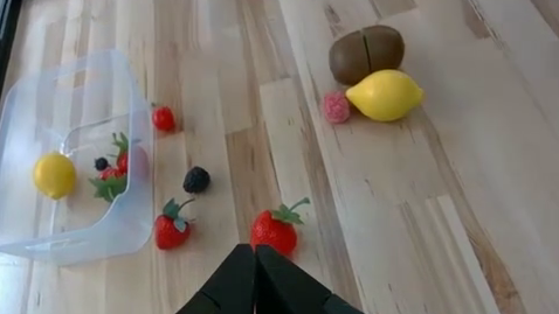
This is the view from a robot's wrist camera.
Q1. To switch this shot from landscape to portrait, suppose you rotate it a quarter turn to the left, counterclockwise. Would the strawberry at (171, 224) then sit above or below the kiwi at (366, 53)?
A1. Below.

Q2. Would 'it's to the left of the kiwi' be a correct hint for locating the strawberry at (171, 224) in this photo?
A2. Yes.

